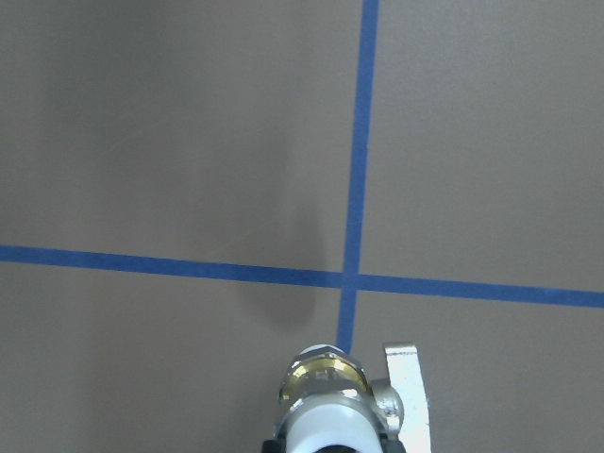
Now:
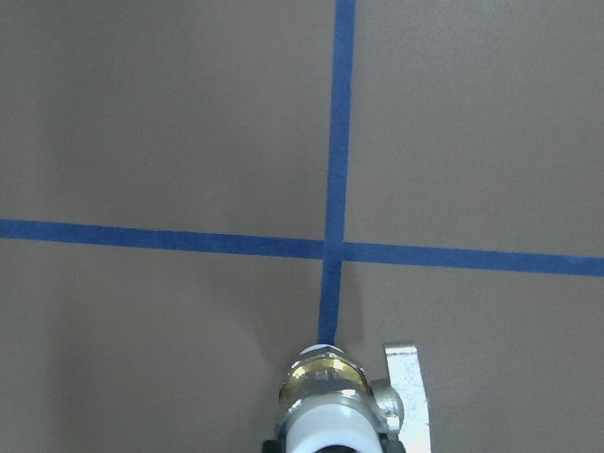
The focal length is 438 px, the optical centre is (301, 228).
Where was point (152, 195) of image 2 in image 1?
[199, 232]
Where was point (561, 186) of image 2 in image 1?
[538, 231]
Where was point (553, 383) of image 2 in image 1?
[533, 397]
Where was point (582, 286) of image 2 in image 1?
[557, 315]
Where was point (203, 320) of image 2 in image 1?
[238, 338]
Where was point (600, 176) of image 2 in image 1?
[571, 224]
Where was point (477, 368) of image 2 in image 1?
[469, 383]
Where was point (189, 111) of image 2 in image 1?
[232, 164]
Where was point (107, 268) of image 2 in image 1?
[158, 293]
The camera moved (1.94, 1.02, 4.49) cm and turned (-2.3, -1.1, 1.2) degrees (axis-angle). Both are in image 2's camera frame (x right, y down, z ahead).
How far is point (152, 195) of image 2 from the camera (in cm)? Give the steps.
Same point in image 1: (199, 232)
Lens distortion: small
Without the rotation = (199, 232) rotated by (2.3, 1.1, -1.2) degrees = (208, 216)
Parallax in x = 208 - 152 = 56 px
Pixels from centre = 208 - 301 = -93 px
Depth = (focal length * move right - pixels from centre * move ahead) / parallax = (438 * 1.94 - (-93) * 4.49) / 56 = (849.72 - (-417.57)) / 56 = 1267.29 / 56 = 22.6 cm
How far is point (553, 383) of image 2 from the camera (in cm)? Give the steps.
Same point in image 1: (533, 397)
Lens distortion: small
Without the rotation = (533, 397) rotated by (2.3, 1.1, -1.2) degrees = (544, 374)
Parallax in x = 544 - 553 = -9 px, too small to triangulate
Estimated depth ~ 23.5 cm
